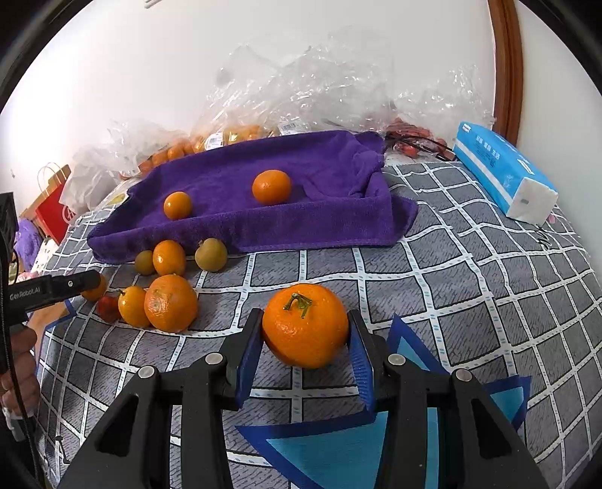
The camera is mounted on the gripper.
Prompt: What's the camera depth reading for the small red fruit at (108, 307)?
Response: Roughly 5.6 inches.

Prompt: Need depth of the stemmed mandarin at (305, 325) from the camera.
Response: The stemmed mandarin at (305, 325) sits about 3.7 inches away.

Prompt: What's the range from the camera to point (114, 242)?
Response: Point (114, 242) sits about 7.3 inches away.

